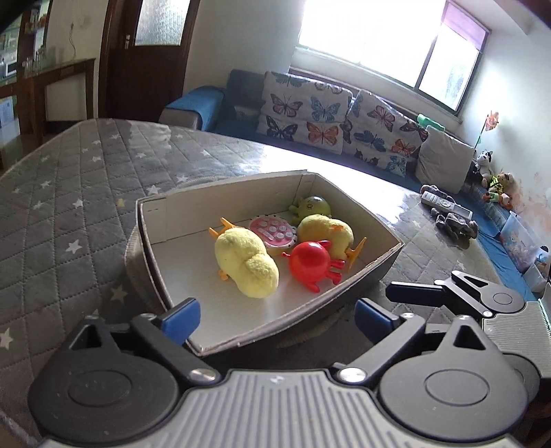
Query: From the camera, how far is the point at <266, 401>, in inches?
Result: About 1.9 in.
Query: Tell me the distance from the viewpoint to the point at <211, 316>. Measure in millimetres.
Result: About 249 mm.
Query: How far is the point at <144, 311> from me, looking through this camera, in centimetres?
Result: About 23.3 cm.
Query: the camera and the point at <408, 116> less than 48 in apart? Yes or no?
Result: No.
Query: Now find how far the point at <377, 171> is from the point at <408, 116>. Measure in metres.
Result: About 1.014 m.
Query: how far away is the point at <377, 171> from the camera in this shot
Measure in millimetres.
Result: About 1667 mm.
